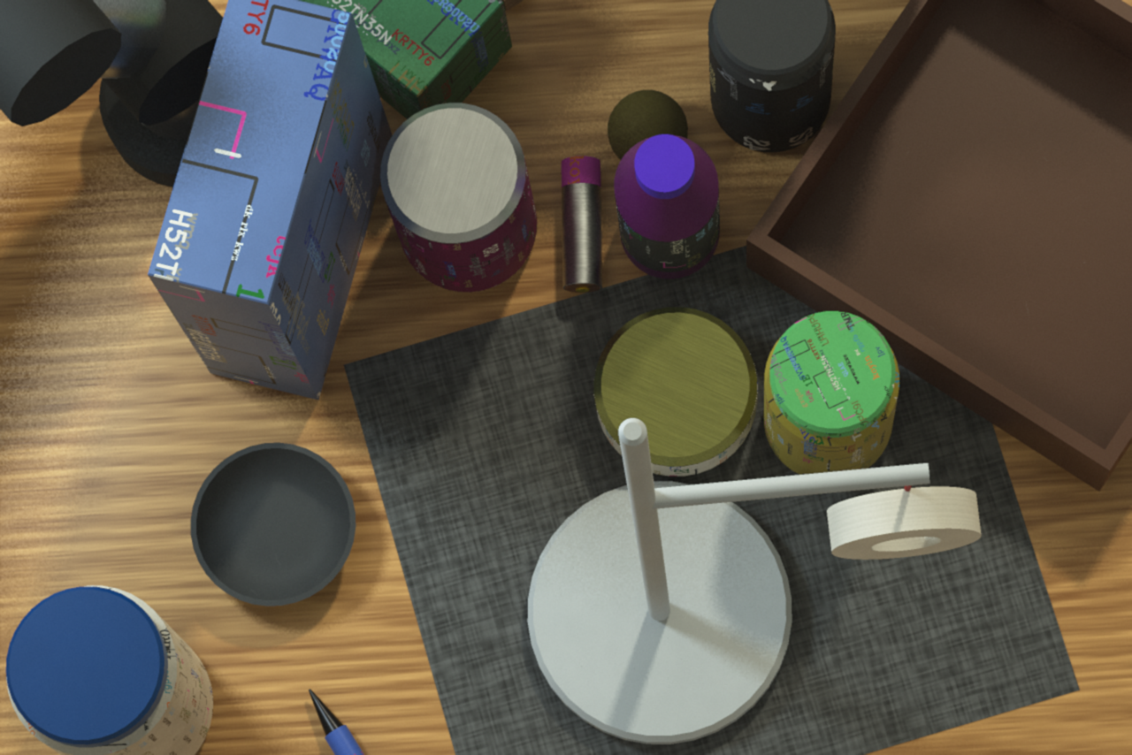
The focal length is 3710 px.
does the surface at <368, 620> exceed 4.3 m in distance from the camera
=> No
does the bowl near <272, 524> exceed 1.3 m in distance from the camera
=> Yes
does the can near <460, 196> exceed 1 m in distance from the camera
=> Yes
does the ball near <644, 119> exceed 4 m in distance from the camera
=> No
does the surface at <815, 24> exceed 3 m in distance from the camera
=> No
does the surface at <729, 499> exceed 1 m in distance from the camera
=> Yes
